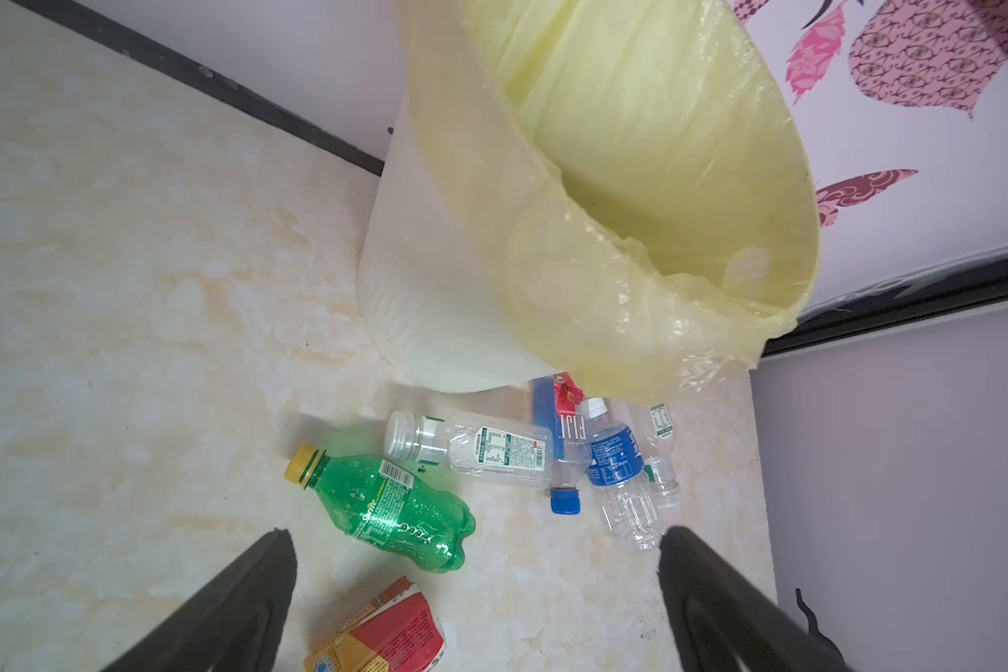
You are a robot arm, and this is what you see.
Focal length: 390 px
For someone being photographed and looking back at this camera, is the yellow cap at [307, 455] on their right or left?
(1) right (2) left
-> 1
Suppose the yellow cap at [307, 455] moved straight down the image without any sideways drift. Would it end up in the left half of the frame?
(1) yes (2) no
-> 1
